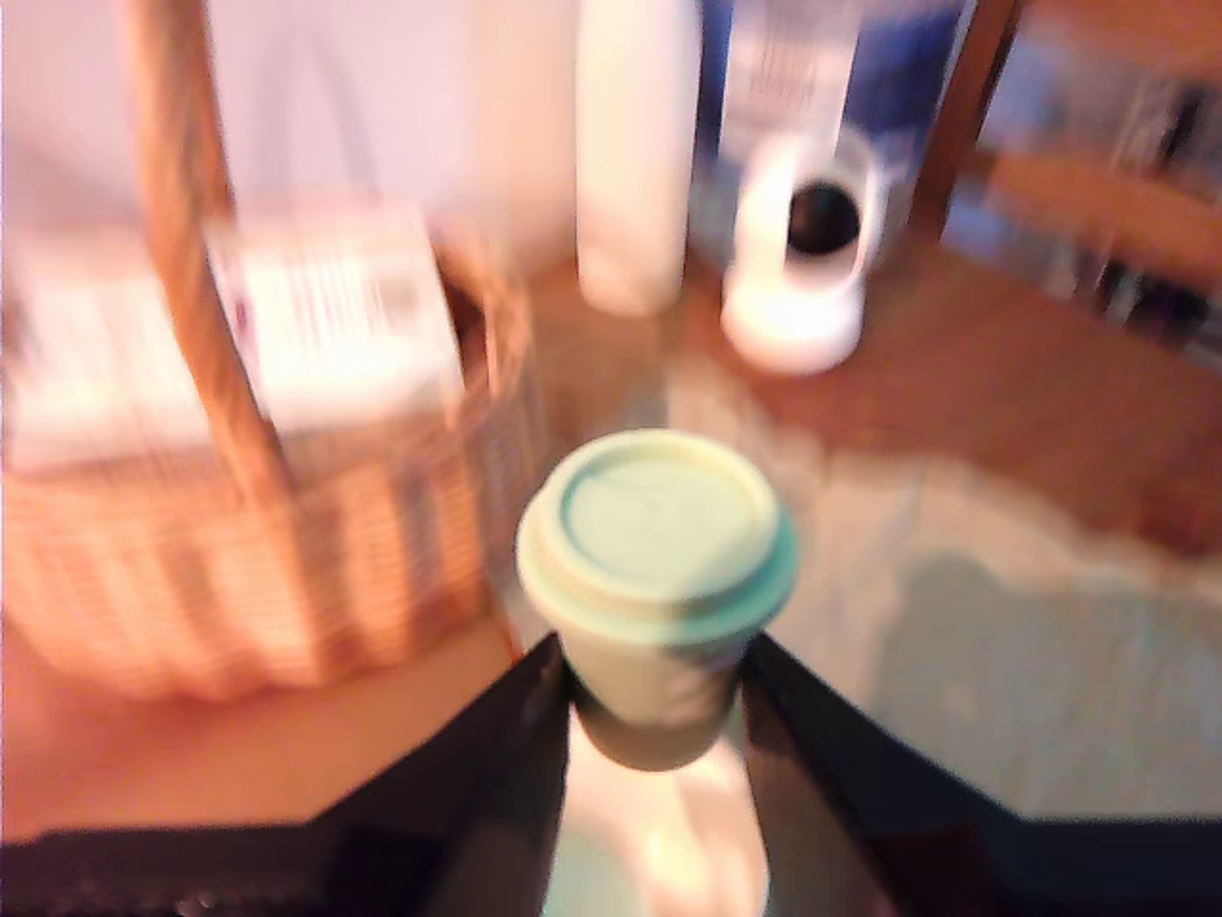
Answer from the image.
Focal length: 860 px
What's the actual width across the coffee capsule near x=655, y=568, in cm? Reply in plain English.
The span of the coffee capsule near x=655, y=568 from edge to edge is 3.2 cm.
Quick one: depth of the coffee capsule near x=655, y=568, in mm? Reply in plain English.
The coffee capsule near x=655, y=568 appears at a camera distance of 101 mm.
